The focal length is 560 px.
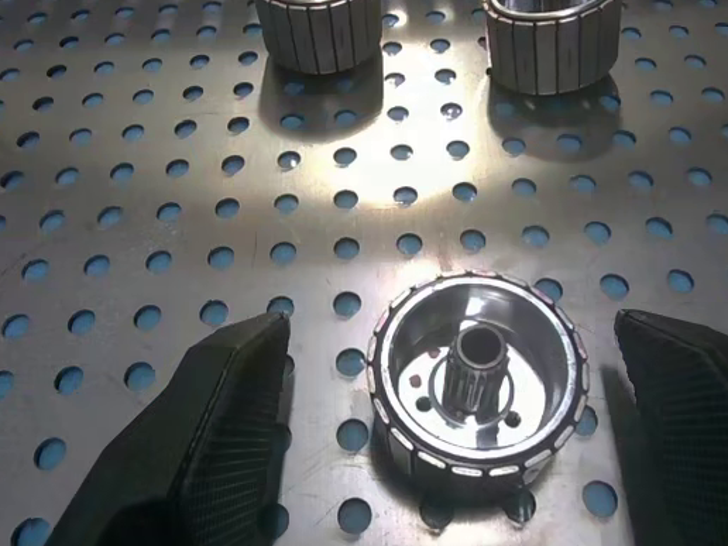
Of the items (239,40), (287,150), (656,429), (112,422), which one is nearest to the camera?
(656,429)

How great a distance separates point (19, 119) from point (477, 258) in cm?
14.4

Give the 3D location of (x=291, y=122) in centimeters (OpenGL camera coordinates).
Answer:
(-2.1, 4.4, -16.2)

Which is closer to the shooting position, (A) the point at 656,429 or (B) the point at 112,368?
(A) the point at 656,429

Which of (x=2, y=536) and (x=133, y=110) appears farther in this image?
(x=133, y=110)

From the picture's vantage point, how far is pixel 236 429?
0.243ft

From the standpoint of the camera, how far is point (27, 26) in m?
0.199

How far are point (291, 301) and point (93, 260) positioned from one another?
0.052 metres

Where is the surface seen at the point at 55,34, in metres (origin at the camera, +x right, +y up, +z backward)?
(-0.106, 0.082, -0.195)

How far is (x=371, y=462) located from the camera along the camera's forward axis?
0.105m

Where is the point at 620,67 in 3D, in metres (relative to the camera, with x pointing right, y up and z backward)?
(0.078, 0.063, -0.165)

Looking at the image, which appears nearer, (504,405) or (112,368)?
(504,405)

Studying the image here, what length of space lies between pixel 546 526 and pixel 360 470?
1.38 inches

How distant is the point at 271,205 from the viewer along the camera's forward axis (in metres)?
0.144

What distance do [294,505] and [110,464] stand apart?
1.81 inches

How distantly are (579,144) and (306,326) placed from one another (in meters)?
0.090

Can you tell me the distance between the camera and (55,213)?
0.490 feet

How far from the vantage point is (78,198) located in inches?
5.93

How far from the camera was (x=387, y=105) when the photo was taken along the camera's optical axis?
163 mm

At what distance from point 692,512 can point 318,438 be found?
65 mm

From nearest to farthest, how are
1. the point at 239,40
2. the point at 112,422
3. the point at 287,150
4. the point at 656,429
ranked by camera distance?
the point at 656,429, the point at 112,422, the point at 287,150, the point at 239,40

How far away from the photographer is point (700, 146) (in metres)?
0.145

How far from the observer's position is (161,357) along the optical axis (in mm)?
121
